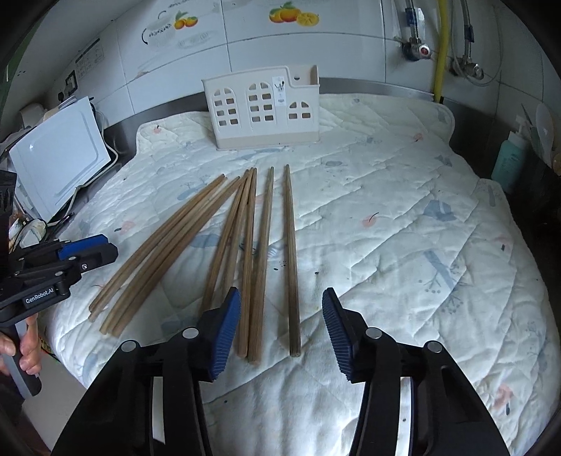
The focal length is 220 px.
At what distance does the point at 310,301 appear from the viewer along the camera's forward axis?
147mm

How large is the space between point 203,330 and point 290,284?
84mm

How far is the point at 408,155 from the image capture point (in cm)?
29.9

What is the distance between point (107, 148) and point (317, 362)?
30.57 inches

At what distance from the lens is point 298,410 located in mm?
94

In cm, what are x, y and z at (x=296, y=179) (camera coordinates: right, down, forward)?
(2.1, -7.3, 26.1)

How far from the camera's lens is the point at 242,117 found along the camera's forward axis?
31.9 centimetres

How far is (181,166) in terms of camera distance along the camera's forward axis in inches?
13.45

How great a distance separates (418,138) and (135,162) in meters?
0.652

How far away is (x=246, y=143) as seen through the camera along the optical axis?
0.353m

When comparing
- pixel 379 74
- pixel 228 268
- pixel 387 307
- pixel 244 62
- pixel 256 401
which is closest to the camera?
pixel 256 401

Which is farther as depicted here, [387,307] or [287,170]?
[287,170]

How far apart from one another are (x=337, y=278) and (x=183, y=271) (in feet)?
0.426

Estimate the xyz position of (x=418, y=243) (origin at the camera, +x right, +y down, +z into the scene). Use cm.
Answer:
(12.7, 0.4, 16.9)

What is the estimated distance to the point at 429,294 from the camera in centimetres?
13.3

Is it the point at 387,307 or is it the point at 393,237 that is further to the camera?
the point at 393,237

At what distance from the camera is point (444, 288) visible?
0.437 ft
